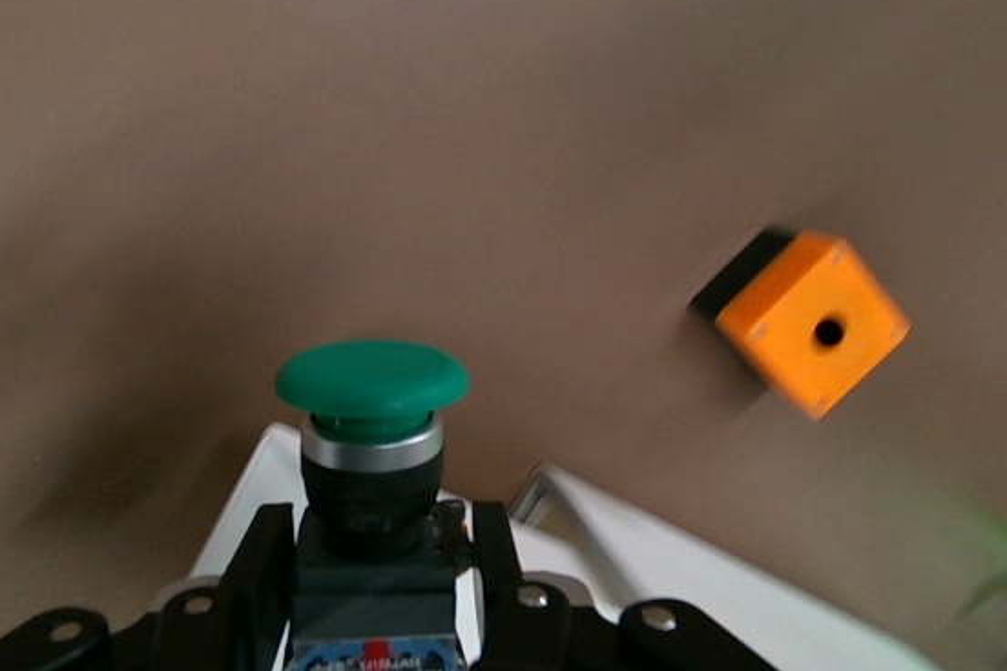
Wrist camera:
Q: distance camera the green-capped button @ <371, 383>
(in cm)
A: The green-capped button @ <371, 383> sits about 13.3 cm away.
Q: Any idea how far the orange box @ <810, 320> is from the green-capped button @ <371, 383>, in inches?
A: Roughly 13.5 in in a straight line.
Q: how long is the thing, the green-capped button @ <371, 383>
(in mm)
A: Roughly 36 mm at its longest.
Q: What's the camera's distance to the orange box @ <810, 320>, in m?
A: 0.391 m.
